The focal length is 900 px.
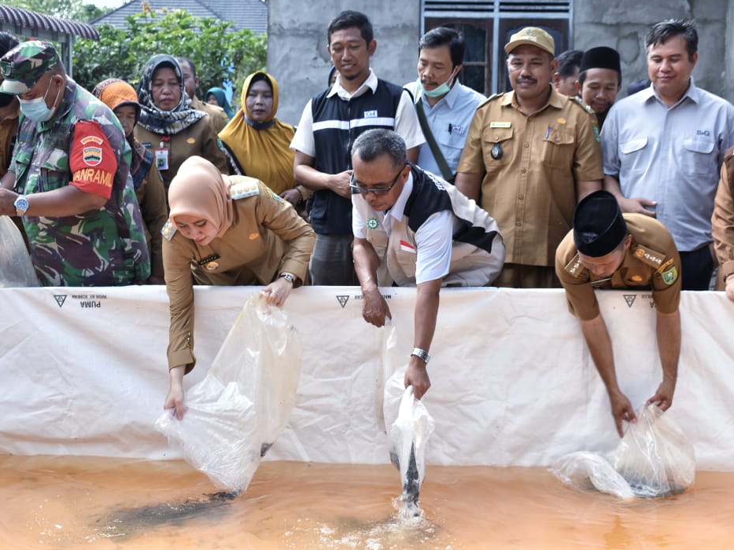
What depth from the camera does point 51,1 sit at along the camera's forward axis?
37672 millimetres

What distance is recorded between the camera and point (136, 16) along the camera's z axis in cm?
1813

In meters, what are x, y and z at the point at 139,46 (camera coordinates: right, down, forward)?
(-4.21, -4.23, 16.72)

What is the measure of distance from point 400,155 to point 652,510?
5.87ft

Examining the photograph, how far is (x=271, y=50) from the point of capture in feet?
30.9

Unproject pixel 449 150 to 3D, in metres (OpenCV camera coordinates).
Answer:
(0.46, -0.70, 5.04)

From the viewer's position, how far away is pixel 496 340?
13.8 feet

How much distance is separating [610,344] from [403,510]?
122cm

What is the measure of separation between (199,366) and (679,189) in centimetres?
254

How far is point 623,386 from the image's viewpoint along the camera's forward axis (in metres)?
4.13

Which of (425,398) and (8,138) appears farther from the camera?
(8,138)

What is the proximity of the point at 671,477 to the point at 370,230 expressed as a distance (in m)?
1.70

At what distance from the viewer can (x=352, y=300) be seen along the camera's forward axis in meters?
4.22

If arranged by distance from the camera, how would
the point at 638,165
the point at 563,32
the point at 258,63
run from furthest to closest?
the point at 258,63, the point at 563,32, the point at 638,165

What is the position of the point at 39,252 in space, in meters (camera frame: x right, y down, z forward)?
(-1.62, -0.11, 4.47)

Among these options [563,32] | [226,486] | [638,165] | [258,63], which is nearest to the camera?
[226,486]

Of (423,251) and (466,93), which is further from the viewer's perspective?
(466,93)

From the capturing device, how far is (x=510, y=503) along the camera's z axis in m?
3.82

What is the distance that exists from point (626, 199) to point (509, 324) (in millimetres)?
988

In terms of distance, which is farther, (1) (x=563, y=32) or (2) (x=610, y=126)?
(1) (x=563, y=32)

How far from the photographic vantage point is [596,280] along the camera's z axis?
390cm

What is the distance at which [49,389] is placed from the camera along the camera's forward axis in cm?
438

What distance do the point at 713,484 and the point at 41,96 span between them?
3.50 m
